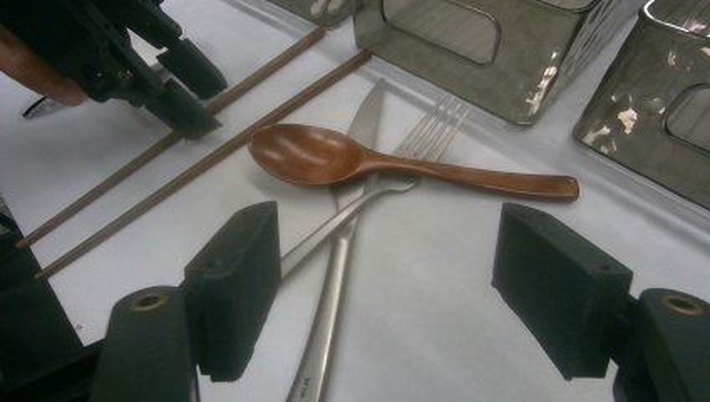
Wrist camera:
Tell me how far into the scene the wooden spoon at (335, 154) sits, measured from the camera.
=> 20.6 cm
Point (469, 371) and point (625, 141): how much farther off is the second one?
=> 3.9 cm
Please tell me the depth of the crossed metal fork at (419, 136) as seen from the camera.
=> 22.9 cm
